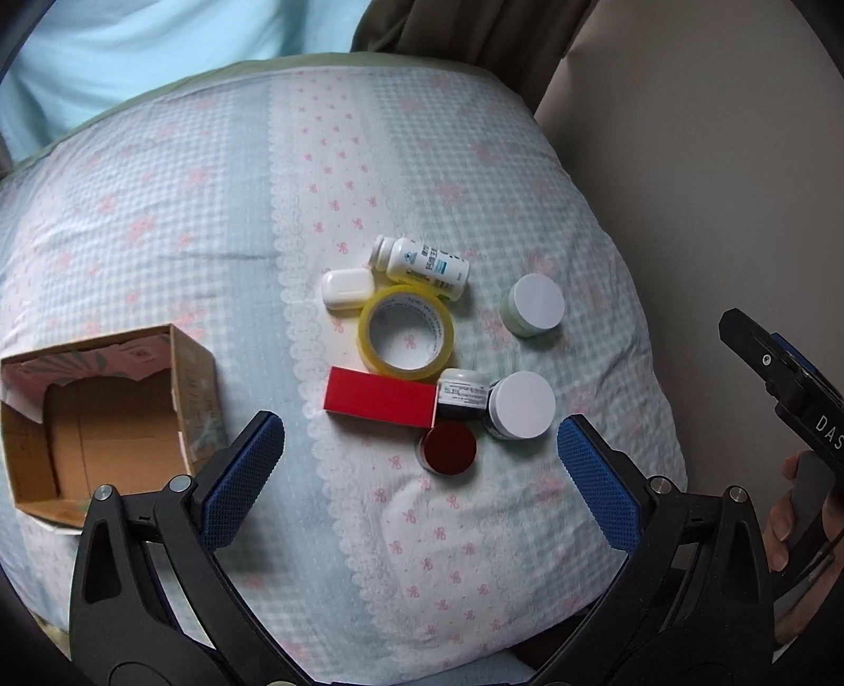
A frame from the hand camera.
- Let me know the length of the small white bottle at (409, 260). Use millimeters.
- 105 mm
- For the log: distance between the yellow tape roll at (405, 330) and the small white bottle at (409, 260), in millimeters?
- 75 mm
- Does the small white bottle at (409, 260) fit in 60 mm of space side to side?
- Yes
